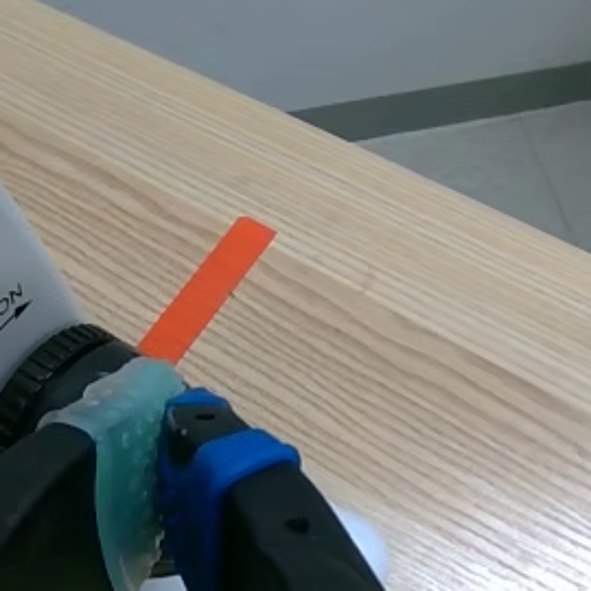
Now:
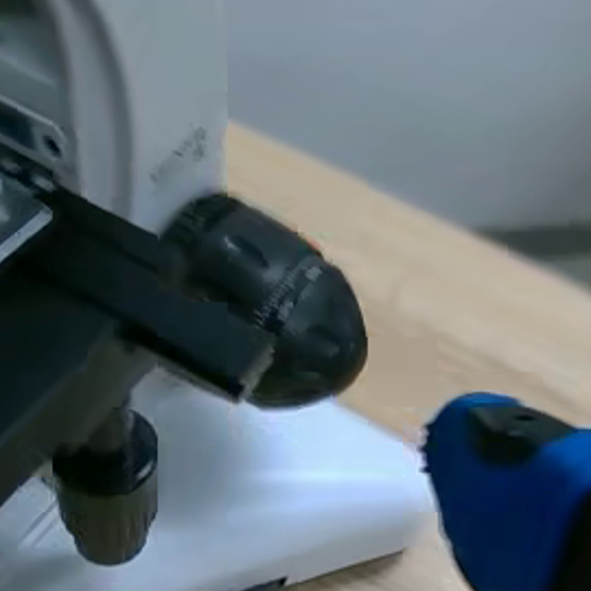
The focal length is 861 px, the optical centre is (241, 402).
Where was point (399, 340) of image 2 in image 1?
[369, 341]
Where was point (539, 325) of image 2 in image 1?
[537, 306]
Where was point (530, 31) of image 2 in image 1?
out of view
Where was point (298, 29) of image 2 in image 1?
out of view
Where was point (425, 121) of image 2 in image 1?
out of view
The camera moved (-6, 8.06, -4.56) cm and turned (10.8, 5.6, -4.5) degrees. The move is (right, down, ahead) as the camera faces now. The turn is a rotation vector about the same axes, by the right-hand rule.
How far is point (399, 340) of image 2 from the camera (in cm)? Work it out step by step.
In image 1: (369, 341)
Lens distortion: small
Without the rotation = (369, 341) rotated by (-10.8, -5.6, 4.5) degrees = (282, 511)
Parallax in y = 511 - 340 = 171 px
Pixels from centre = 511 - 402 = 109 px
Depth = (focal length × move down - pixels from centre × move ahead) / parallax = (861 × 8.06 - 109 × (-4.56)) / 171 = (6939.66 - (-497.04)) / 171 = 7436.7 / 171 = 43.5 cm
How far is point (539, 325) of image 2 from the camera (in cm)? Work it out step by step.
In image 1: (537, 306)
Lens distortion: small
Without the rotation = (537, 306) rotated by (-10.8, -5.6, 4.5) degrees = (445, 489)
Parallax in y = 489 - 325 = 164 px
Pixels from centre = 489 - 402 = 87 px
Depth = (focal length × move down - pixels from centre × move ahead) / parallax = (861 × 8.06 - 87 × (-4.56)) / 164 = (6939.66 - (-396.72)) / 164 = 7336.38 / 164 = 44.7 cm
